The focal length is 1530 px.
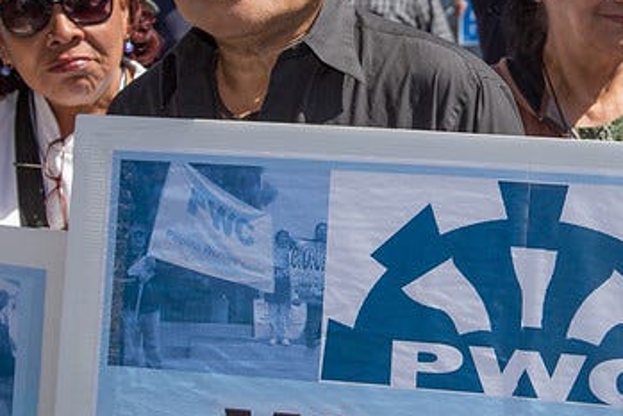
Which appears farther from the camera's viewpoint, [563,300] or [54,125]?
[54,125]

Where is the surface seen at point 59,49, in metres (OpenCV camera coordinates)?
(-0.46, -0.29, 2.83)

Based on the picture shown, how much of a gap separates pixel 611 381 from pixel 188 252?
21.8 inches

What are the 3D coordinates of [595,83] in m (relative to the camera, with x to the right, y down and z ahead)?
(0.61, -0.27, 3.27)

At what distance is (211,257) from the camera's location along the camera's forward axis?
1962 millimetres

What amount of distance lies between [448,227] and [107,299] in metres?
0.45

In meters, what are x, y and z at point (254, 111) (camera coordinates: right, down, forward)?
(-0.09, -0.15, 2.41)

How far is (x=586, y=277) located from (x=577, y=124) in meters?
1.41

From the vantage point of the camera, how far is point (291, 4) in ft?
7.38

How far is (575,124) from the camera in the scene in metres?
3.22

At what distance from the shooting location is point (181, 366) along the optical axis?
77.5 inches

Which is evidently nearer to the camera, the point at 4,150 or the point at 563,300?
the point at 563,300

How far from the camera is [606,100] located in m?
3.26

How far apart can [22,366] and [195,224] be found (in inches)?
12.5

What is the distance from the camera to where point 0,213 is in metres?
2.88

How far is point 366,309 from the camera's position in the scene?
1.91m

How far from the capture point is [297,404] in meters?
1.92

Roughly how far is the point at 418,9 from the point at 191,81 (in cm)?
358

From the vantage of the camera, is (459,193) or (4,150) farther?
(4,150)

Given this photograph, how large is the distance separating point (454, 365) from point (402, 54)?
605 mm

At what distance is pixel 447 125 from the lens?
224cm
